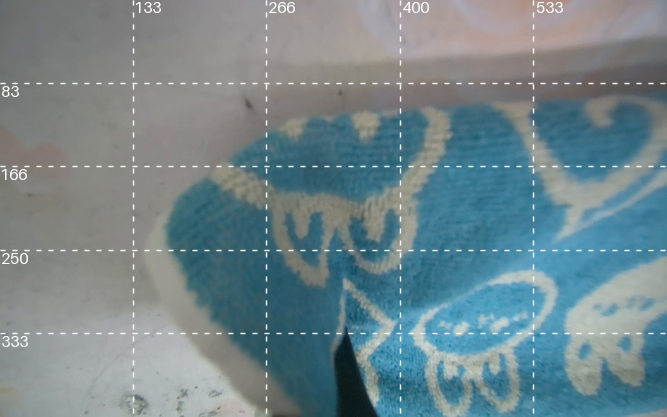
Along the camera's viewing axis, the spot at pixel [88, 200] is 6 cm out.
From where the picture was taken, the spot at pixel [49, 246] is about 7 cm away.
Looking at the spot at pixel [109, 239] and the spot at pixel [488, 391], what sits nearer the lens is the spot at pixel [109, 239].
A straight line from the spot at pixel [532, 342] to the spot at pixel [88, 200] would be 16 cm long.
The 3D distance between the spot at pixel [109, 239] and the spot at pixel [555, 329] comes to 16 cm.
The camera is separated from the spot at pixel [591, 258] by 7 cm.
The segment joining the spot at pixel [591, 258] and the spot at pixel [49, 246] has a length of 16 cm.
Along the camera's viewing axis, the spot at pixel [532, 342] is 9 cm out.
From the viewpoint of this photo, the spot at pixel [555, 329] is 9 cm away.
